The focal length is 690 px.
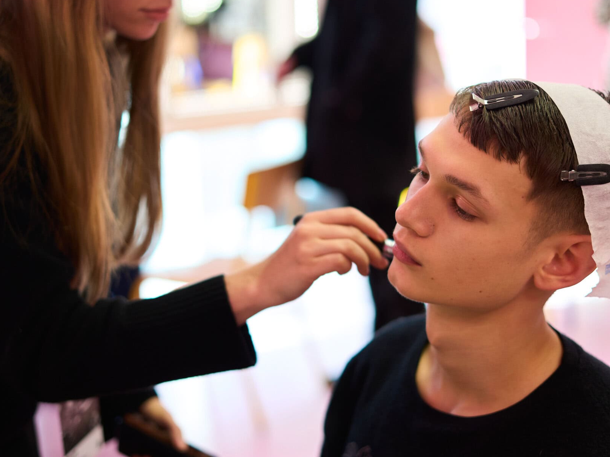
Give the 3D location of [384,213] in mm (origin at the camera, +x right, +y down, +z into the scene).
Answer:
(240, -44, 2077)

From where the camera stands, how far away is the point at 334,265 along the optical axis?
84 centimetres

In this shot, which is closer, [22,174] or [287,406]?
[22,174]

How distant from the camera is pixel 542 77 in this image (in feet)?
13.4

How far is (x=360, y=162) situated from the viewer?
203 centimetres

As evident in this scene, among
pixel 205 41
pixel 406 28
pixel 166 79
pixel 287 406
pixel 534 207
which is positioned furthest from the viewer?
pixel 205 41

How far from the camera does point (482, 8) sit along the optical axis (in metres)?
4.34

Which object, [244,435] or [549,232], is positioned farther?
[244,435]

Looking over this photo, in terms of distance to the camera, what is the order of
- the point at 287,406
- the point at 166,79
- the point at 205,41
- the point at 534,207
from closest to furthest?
the point at 534,207 < the point at 287,406 < the point at 166,79 < the point at 205,41

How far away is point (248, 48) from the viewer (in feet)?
13.2

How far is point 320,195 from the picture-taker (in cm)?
251

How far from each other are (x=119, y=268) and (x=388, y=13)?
42.8 inches

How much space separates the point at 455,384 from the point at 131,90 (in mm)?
696

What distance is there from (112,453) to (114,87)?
159 cm

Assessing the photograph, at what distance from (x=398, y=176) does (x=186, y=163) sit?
2.40 metres

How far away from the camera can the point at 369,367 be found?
40.0 inches

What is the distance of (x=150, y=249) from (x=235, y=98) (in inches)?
107

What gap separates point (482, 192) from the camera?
750mm

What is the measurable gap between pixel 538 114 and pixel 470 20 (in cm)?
391

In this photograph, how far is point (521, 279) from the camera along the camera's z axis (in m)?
0.80

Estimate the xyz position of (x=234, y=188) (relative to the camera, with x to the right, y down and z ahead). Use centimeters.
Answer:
(-44, -25, 439)

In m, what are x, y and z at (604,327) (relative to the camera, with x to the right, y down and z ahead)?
(1.26, 0.42, 2.88)

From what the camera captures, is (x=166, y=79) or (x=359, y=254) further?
(x=166, y=79)
